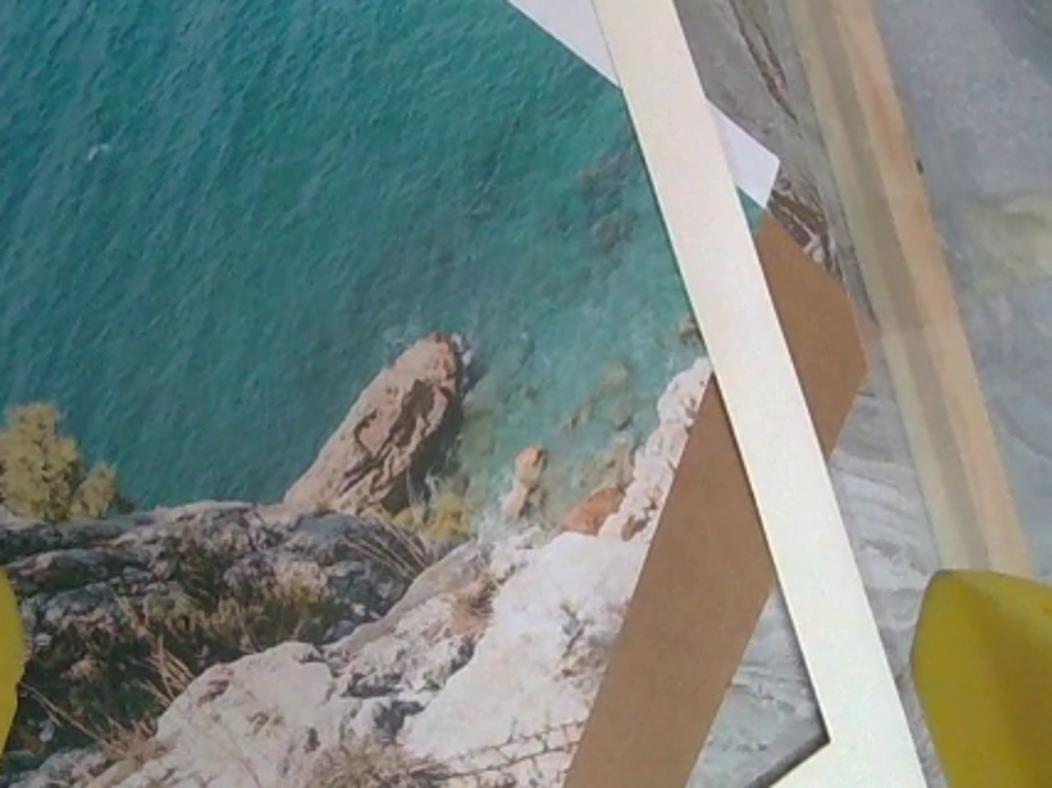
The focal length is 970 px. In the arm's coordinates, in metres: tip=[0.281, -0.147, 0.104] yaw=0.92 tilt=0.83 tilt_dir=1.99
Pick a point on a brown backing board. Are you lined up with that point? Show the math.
Brown backing board: pixel (713, 582)
Spot straight below the gripper: (233, 578)
Gap right in the image ≈ 0.108 m
Gap up in the image ≈ -0.003 m
Image right, in the arm's axes = (cos(yaw), sin(yaw)) = (cos(0.92), sin(0.92)) = (0.606, 0.796)
Image up, in the arm's axes = (-sin(yaw), cos(yaw)) = (-0.796, 0.606)
Move = gap right · image right + gap up · image up = 0.108 · (0.606, 0.796) + (-0.003) · (-0.796, 0.606) = (0.068, 0.084) m
Goal = tip + move = (0.281, -0.147) + (0.068, 0.084) = (0.349, -0.063) m
Length of the move = √(0.068² + 0.084²) = 0.108 m
Lined up (within 0.02 m)? 0.108 ≥ 0.02, so no
